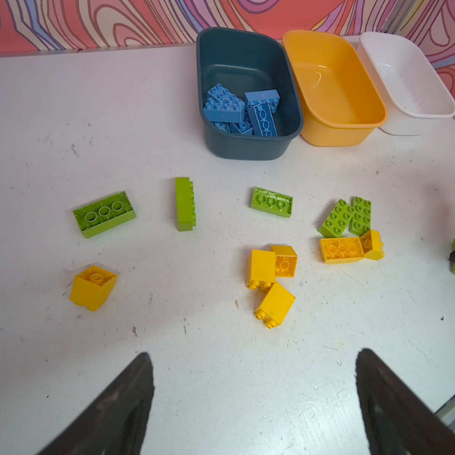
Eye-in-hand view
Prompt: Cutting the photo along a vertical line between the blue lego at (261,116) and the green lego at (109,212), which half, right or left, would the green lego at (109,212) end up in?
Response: left

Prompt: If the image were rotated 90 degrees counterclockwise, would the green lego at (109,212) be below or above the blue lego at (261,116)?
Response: below

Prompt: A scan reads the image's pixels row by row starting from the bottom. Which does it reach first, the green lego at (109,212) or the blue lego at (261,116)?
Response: the green lego

